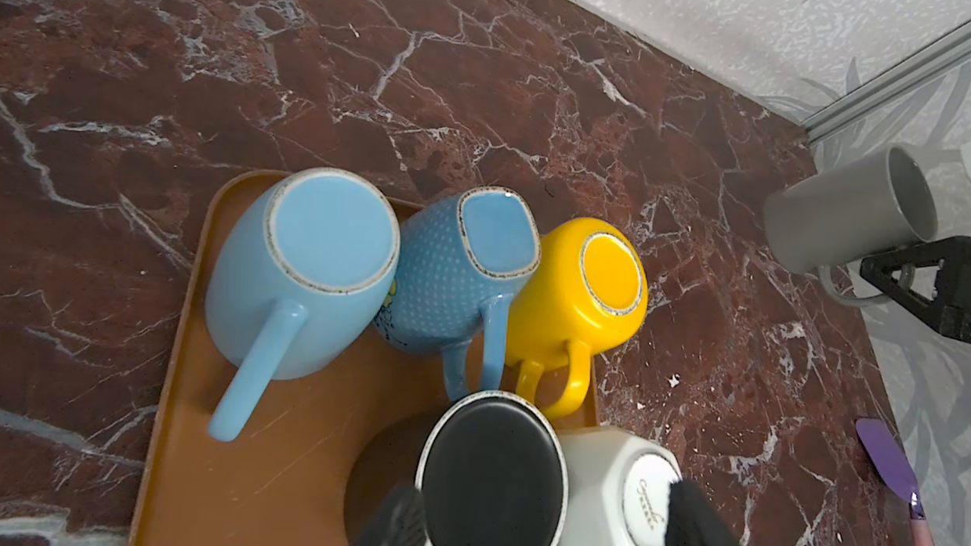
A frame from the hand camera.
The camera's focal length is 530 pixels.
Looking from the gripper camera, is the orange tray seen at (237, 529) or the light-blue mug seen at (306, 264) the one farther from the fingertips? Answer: the orange tray
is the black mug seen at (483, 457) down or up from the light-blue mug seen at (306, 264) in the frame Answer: down
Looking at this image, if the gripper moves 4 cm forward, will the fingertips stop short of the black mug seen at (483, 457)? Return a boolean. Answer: true
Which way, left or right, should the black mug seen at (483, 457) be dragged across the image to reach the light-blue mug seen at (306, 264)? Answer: left
